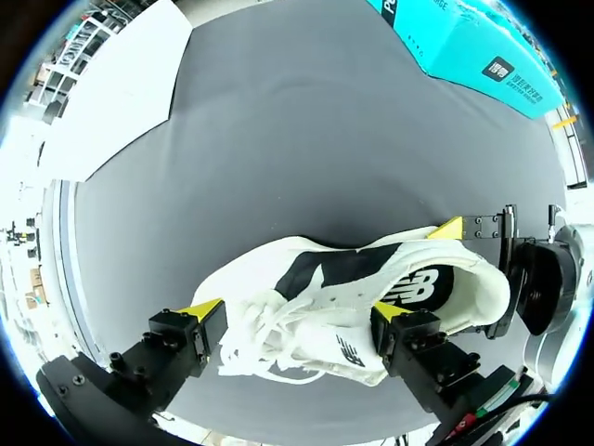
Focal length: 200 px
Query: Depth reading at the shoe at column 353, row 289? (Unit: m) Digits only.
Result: 0.107
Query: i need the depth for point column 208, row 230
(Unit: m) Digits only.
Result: 0.217
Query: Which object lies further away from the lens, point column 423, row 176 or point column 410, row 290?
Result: point column 423, row 176
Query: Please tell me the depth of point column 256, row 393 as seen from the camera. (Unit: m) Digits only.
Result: 0.219
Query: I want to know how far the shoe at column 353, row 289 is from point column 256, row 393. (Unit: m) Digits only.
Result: 0.264
